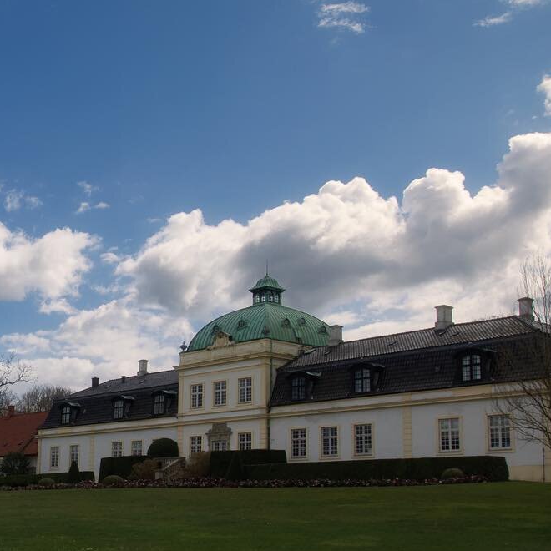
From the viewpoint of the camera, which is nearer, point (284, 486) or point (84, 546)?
point (84, 546)

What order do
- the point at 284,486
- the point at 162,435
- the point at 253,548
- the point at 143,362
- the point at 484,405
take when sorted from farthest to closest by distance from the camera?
1. the point at 143,362
2. the point at 162,435
3. the point at 484,405
4. the point at 284,486
5. the point at 253,548

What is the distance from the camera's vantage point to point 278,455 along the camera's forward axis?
4341 centimetres

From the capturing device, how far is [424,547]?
625 inches

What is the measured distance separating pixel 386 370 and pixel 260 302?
1326 cm

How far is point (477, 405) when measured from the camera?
4349 centimetres

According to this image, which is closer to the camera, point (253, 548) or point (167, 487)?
point (253, 548)

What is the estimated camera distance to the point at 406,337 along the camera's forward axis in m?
49.8

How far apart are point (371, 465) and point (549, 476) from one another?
25.7 feet

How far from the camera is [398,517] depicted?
2110 centimetres

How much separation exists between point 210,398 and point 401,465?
813 inches

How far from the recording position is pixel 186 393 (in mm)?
57778

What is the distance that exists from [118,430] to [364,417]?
20092 mm

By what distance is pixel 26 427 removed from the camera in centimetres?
6902

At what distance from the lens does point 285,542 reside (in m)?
16.7

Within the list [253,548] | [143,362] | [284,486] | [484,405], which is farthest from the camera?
[143,362]

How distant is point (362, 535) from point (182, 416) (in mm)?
40693

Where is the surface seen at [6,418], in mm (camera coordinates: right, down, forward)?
(-21593, 11564, 71615)

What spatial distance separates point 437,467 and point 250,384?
1894 cm

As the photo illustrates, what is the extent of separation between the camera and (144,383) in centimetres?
6359

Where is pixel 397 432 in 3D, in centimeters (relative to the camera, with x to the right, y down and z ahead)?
(594, 777, 4638)

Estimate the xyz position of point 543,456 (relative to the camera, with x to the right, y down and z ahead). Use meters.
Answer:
(11.18, 7.69, 40.51)
